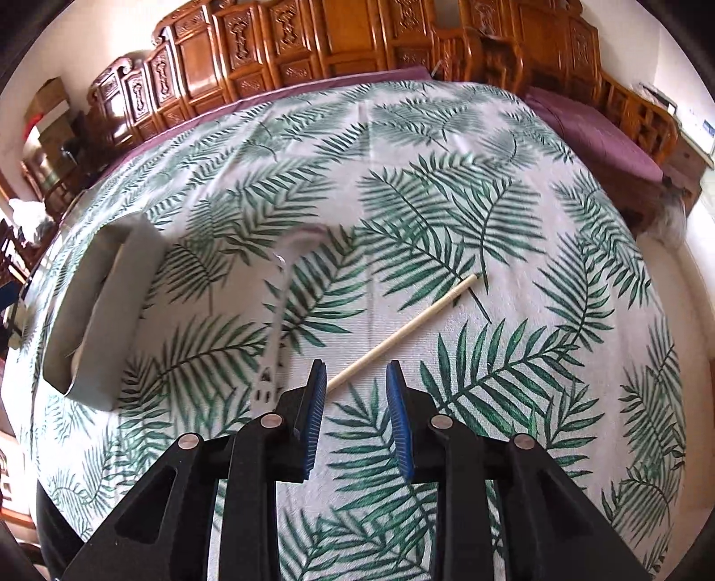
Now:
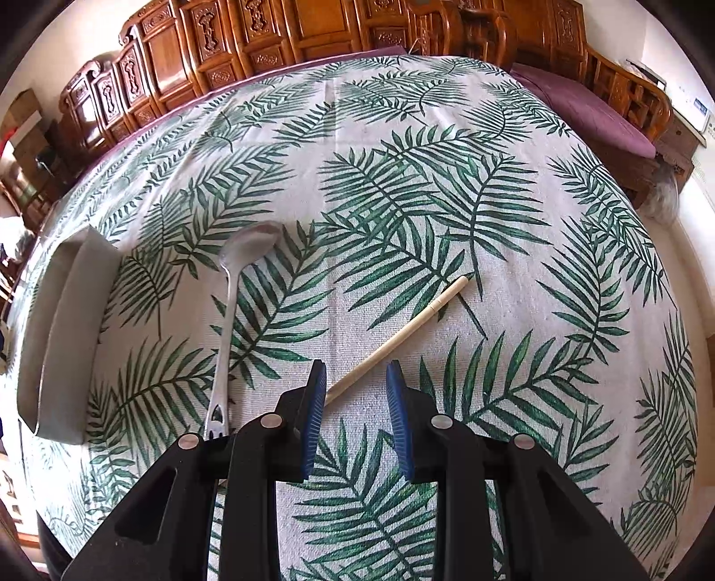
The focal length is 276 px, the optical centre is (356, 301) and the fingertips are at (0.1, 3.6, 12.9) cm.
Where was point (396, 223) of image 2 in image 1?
[421, 231]
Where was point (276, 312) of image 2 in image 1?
[323, 295]
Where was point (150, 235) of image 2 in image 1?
[198, 227]
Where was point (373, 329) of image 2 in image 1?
[402, 311]
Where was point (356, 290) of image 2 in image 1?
[389, 281]
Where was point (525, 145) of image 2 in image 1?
[531, 170]
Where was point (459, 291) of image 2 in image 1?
[470, 286]
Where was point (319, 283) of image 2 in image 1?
[359, 274]
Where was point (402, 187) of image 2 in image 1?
[427, 203]
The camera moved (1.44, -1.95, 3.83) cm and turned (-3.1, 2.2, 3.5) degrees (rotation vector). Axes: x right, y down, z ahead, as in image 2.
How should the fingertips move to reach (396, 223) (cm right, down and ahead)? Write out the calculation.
Match in image 1: (421, 231)
Lens distortion: small
With the camera's turn undone = (421, 231) rotated by (3.1, -2.2, -3.5) degrees = (406, 212)
Disparity in y = 212 - 223 = -11 px
Pixels from centre = 212 - 301 = -89 px
Depth = (focal length * move down - pixels from centre * move ahead) / disparity = (276 * (-1.95) - (-89) * 3.83) / (-11) = (-538.2 - (-340.87)) / (-11) = -197.33 / (-11) = 17.9 cm
Right of the camera ~ 2.7 cm
Down from the camera ~ -5.3 cm
Offset = (right, down, depth) - fingertips = (2.7, -5.3, 17.9) - (0.1, 3.6, 12.9) = (2.6, -8.9, 5.0) cm
If I closed now, would that point be between the fingertips? no
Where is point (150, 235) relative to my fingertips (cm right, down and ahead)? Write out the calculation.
Match in image 1: (198, 227)
Lens distortion: too large to triangulate
Depth by eye ~ 21.0 cm
Right of the camera ~ -20.2 cm
Down from the camera ~ -6.5 cm
Offset = (right, down, depth) - fingertips = (-20.2, -6.5, 21.0) - (0.1, 3.6, 12.9) = (-20.3, -10.1, 8.1) cm
If I closed now, would that point be between the fingertips? no
